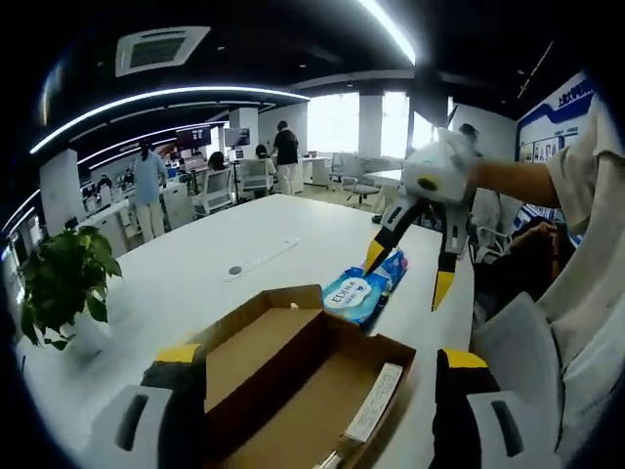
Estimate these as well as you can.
### Which has the larger distance to the camera, pixel x=162, y=201 or the white counter near x=195, y=273?
It's pixel x=162, y=201.

### Find the depth of pixel x=390, y=106.
Its depth is about 11.2 ft.

### I'd like the distance from the camera to pixel x=286, y=104.
That's 15.3 ft.

### Identify whichever of pixel x=210, y=368 and pixel x=252, y=167 lies farther from the camera.
It's pixel x=252, y=167.

### Please tell me the depth of pixel x=329, y=329 as seen from the camera.
I'd say 1.0 ft.

